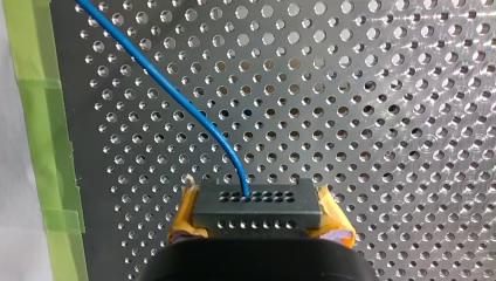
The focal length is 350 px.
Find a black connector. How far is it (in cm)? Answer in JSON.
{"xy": [257, 203], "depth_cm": 11.7}
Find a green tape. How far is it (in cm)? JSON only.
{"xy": [34, 88], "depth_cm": 30.9}
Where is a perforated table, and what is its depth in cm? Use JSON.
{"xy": [380, 88], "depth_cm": 28.5}
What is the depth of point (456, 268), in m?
0.335
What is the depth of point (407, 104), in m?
0.287
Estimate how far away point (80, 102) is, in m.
0.310
